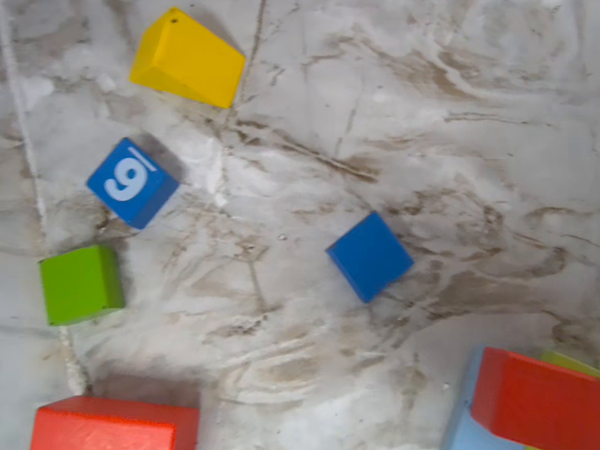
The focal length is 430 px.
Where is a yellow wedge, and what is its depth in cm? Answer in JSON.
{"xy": [188, 59], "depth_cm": 20.8}
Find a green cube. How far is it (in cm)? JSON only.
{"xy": [81, 284], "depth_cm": 20.0}
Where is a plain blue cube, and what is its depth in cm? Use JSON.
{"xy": [370, 257], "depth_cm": 19.7}
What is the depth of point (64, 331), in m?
0.213
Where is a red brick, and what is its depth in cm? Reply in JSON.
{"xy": [111, 445], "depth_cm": 17.6}
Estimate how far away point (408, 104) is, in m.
0.223
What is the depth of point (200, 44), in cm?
21.1
